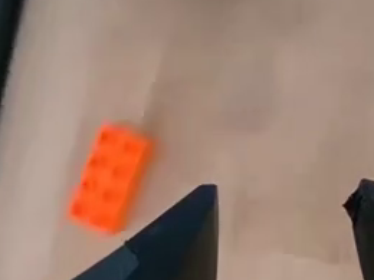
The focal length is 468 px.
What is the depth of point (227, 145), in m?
0.284
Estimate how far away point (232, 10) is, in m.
0.291
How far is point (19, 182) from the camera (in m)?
0.316
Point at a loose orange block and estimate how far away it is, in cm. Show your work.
Location: (109, 175)
Edges: (91, 229), (130, 127)
Apparent span = √((130 − 91)² + (229 − 127)²) = 109 px
Real span ≈ 6.7 cm
Distance = focal length × real span ÷ apparent span = 468 × 6.7 ÷ 109 = 28.8 cm
